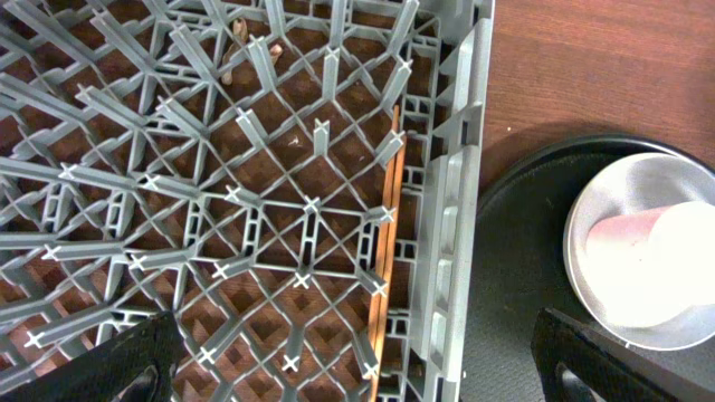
<question>Compared with the jaws, is the round black tray @ x=520, y=285 on the left or the right?
A) right B) left</question>
<answer>A</answer>
<question>Determine if the end effector, advanced 40 centimetres along its pointing direction, would still be short of the round black tray @ x=520, y=285.
A) Yes B) No</question>
<answer>B</answer>
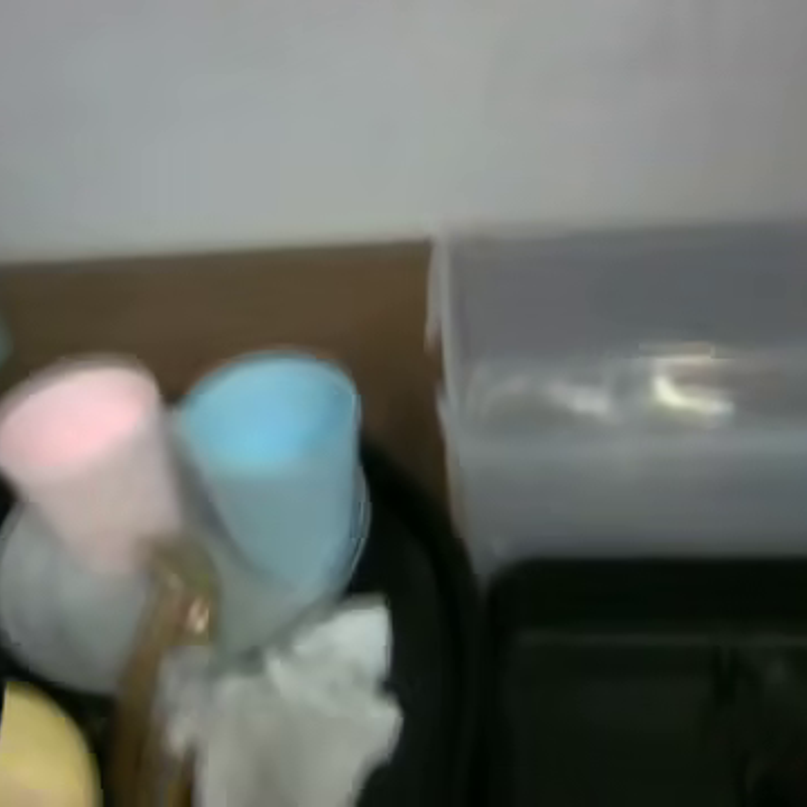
<question>Compared with the jaws, is the pink cup @ x=75, y=436 on the left or the right?
A) right B) left</question>
<answer>B</answer>
<question>Determine if the end effector, advanced 30 centimetres along its pointing direction, would still be short of the white napkin @ x=290, y=727.
A) Yes B) No</question>
<answer>B</answer>
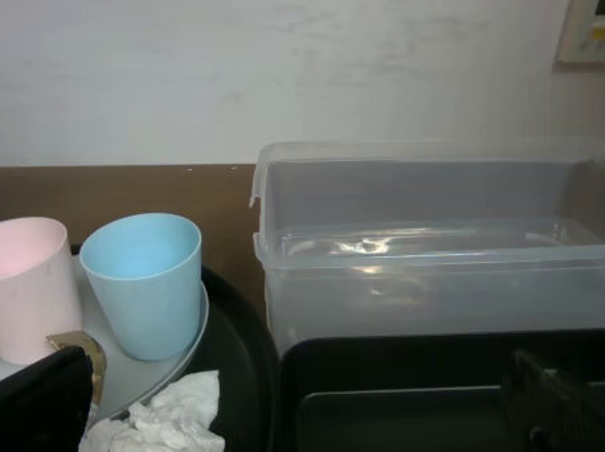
<question>Compared with the jaws, is the white napkin @ x=167, y=426 on the left or the right?
A) right B) left</question>
<answer>B</answer>
<question>Determine if the end effector, advanced 30 centimetres along its pointing direction, would still be short of the black rectangular tray @ x=399, y=393.
A) No B) Yes</question>
<answer>A</answer>
